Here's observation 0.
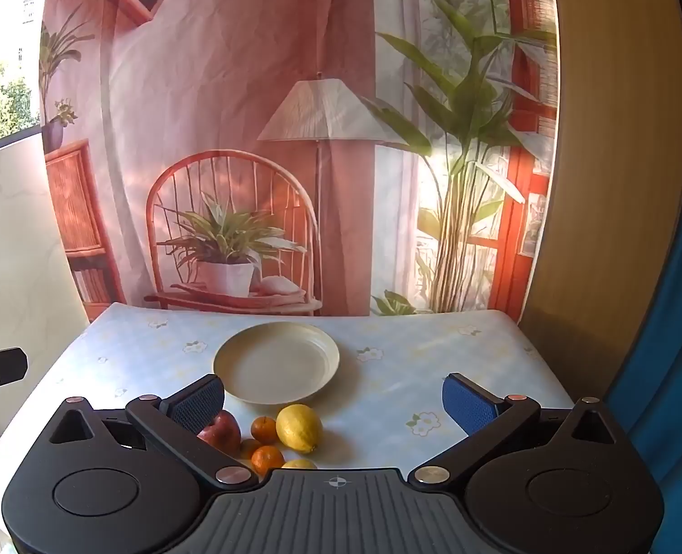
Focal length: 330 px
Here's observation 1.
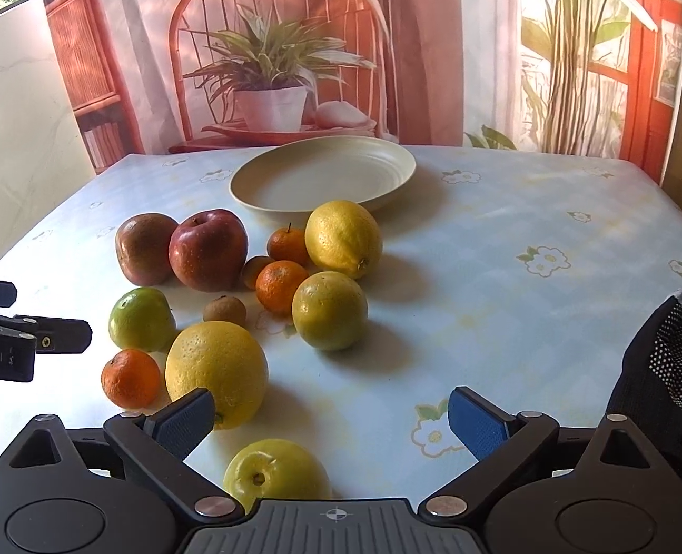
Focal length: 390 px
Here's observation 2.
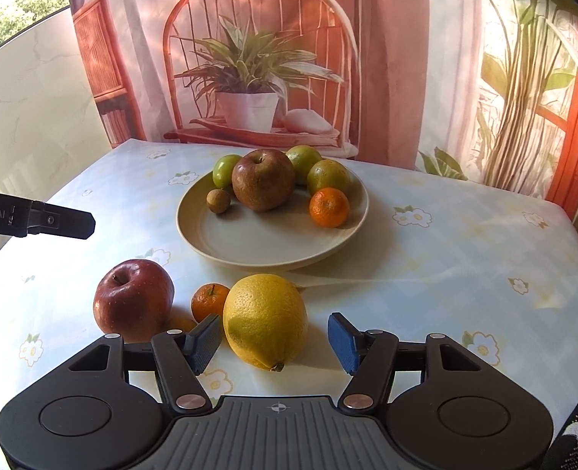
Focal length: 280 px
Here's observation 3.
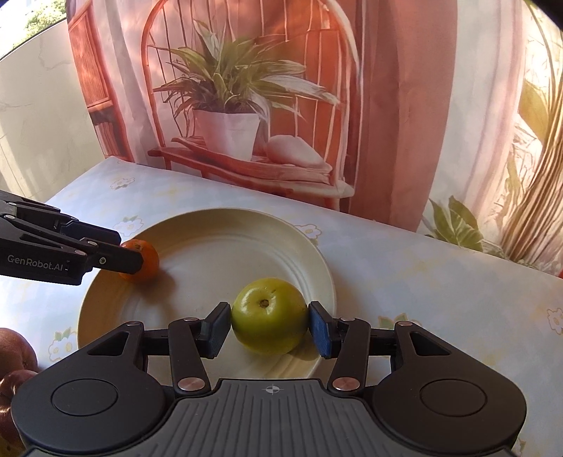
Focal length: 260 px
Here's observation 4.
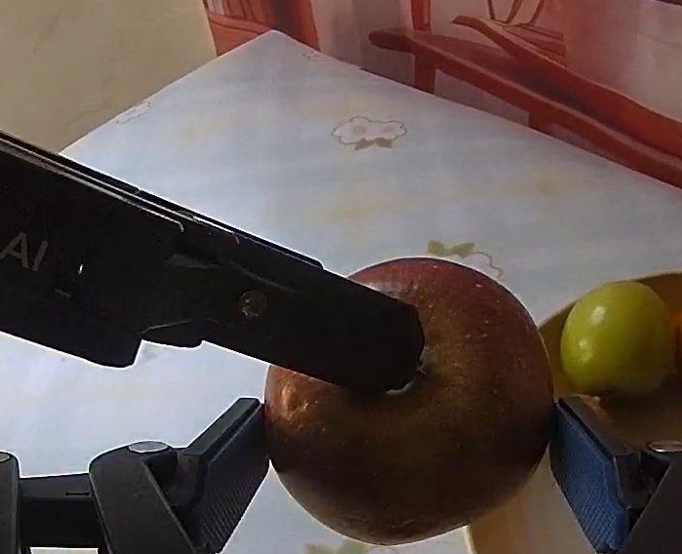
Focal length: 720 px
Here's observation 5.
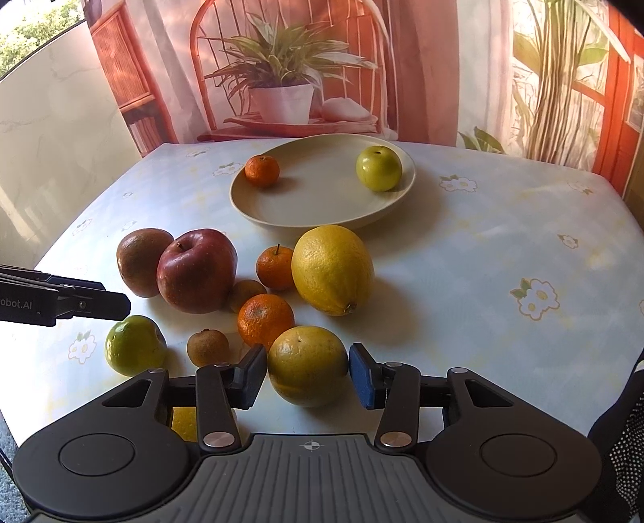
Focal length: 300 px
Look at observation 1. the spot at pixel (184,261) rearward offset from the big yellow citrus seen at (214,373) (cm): 9
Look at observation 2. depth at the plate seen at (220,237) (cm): 28
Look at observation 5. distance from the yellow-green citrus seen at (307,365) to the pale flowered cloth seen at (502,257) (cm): 20
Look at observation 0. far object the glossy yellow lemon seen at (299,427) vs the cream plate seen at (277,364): cream plate
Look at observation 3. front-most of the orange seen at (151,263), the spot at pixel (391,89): orange seen at (151,263)
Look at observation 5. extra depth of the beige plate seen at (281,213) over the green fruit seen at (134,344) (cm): 12
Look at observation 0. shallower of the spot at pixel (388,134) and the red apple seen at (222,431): red apple seen at (222,431)
